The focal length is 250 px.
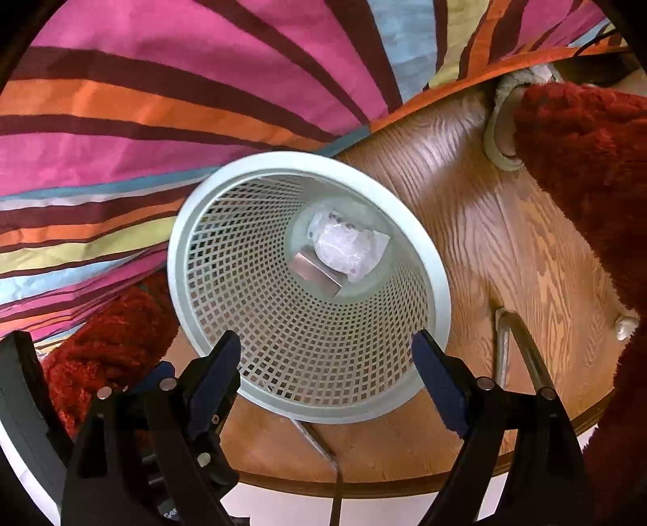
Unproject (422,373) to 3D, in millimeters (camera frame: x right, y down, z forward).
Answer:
(41, 47, 96)

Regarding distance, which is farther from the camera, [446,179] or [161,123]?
[446,179]

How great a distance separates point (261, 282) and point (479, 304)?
1.149ft

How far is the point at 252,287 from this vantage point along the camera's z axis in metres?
0.316

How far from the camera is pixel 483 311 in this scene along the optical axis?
361 millimetres

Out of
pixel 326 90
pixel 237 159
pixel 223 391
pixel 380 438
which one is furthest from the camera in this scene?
pixel 380 438

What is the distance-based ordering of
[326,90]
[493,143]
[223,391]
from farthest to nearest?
1. [493,143]
2. [326,90]
3. [223,391]

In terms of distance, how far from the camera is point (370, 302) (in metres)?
0.362

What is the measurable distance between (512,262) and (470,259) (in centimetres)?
7.9

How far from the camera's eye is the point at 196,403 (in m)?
0.064

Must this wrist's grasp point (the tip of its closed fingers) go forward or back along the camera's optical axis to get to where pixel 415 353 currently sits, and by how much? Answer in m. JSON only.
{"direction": "back", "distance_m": 0.025}

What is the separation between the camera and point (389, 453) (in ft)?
1.795

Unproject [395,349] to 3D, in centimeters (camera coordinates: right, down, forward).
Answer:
(6.8, 8.2, 23.0)

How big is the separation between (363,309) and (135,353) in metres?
0.332

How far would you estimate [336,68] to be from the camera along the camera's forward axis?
0.094m

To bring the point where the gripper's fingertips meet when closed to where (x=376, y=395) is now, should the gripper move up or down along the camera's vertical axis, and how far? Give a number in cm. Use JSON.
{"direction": "down", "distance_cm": 8.2}

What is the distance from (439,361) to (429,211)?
0.987ft

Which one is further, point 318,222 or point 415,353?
point 318,222

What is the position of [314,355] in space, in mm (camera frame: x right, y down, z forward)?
(-16, 113, 299)

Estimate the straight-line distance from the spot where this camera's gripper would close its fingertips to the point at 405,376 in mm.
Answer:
100

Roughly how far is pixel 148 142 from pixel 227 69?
1.86 inches

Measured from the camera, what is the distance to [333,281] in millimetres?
370

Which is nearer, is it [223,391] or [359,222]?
[223,391]

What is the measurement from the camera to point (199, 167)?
13.0cm

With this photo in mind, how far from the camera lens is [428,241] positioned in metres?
0.136

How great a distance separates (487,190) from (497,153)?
6.1 cm

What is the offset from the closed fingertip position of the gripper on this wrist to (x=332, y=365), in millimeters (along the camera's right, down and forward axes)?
(4, 79, 145)
